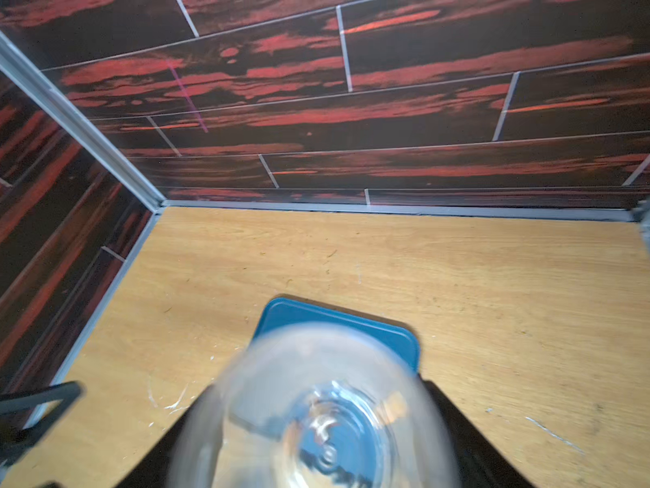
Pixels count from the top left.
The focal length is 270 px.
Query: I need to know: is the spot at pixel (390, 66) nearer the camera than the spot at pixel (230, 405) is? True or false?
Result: false
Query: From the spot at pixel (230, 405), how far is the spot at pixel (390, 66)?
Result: 437 mm
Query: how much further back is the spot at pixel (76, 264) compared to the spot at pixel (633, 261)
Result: 200 mm
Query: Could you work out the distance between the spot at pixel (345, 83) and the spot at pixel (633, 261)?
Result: 546 mm
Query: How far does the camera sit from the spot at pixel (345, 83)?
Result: 427 mm
